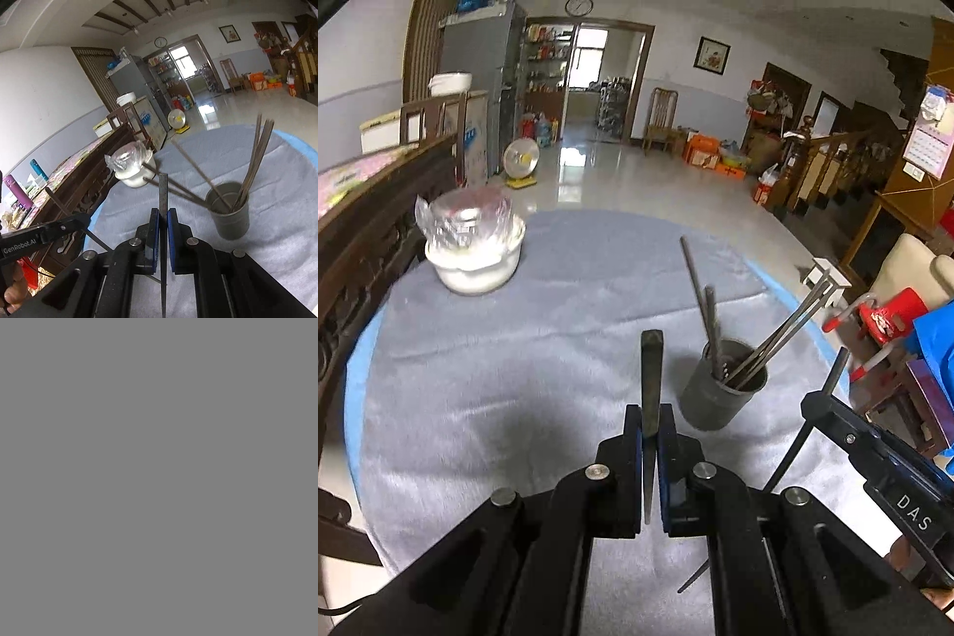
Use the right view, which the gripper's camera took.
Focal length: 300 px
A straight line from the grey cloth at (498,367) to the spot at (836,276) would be 205.0 centimeters long.
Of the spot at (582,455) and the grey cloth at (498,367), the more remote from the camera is the grey cloth at (498,367).
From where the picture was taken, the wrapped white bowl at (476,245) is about 40.8 centimeters away.
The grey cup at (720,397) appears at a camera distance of 32.0 centimeters.
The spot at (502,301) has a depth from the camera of 47.2 centimeters.
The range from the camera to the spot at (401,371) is 33.7 centimeters.
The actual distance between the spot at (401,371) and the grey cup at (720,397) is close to 43.6 centimeters.
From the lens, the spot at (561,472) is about 29.8 centimeters away.
